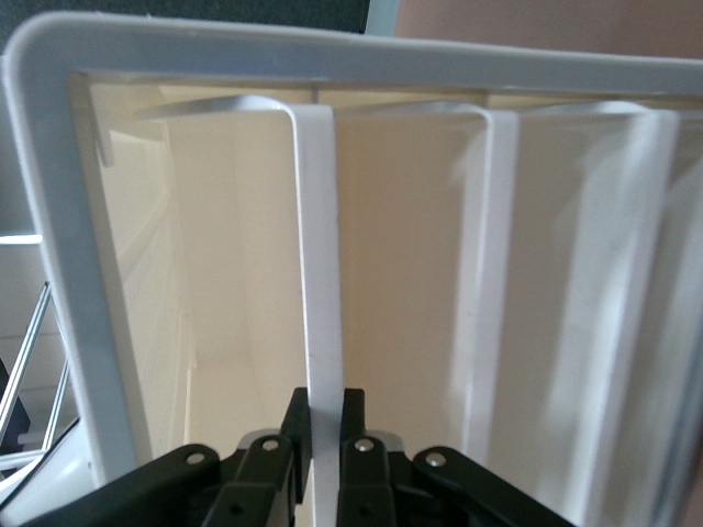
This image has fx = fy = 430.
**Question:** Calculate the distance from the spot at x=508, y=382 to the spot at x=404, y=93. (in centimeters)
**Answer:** 15.1 cm.

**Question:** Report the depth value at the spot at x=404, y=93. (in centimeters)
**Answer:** 13.7 cm.

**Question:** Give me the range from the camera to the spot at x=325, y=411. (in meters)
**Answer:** 0.142 m.

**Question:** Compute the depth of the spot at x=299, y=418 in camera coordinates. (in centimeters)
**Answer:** 13.8 cm.

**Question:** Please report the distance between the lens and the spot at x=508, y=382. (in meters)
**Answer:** 0.215 m.

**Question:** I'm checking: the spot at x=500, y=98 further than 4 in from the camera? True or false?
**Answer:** True.

